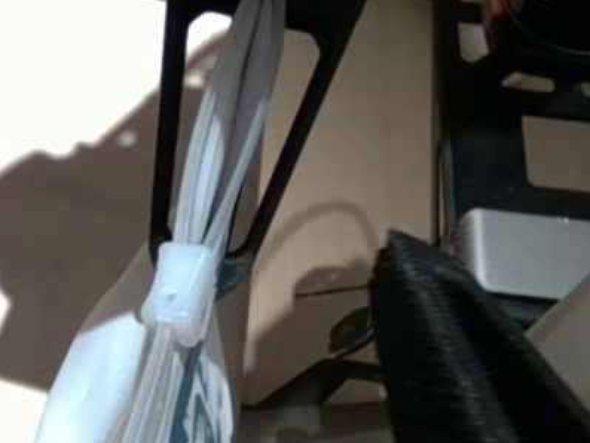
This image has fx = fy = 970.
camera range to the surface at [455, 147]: 59 centimeters
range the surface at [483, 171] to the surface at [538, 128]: 5 centimeters
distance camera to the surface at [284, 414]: 94 centimeters
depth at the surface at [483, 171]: 59 centimeters
